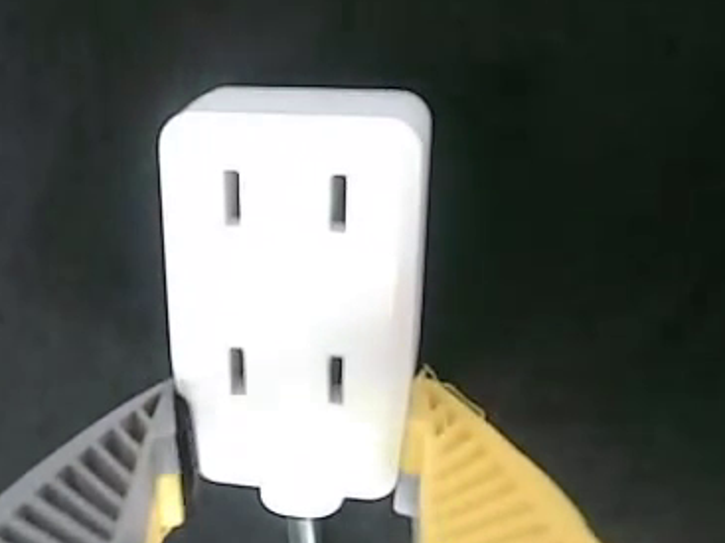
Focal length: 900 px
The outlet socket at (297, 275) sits 10.2 cm from the camera.
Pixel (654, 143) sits 11.9 cm from the camera.
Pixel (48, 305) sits 12.9 cm from the camera.
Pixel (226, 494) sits 13.8 cm from the camera.
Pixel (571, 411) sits 13.1 cm from the camera.
